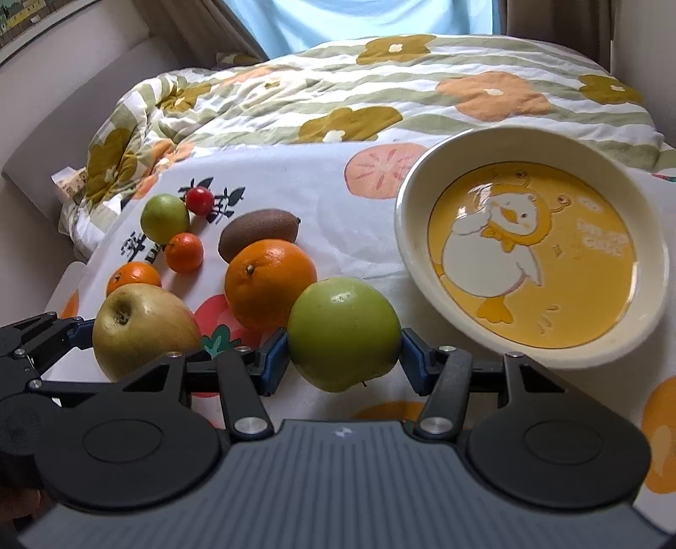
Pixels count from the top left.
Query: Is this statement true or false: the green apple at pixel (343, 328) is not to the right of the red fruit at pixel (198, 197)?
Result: False
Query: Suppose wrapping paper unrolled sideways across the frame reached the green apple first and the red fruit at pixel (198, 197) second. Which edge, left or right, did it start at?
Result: Right
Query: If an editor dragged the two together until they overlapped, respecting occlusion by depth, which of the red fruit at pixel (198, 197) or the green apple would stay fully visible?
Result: The green apple
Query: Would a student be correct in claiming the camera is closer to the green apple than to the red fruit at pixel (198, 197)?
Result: Yes
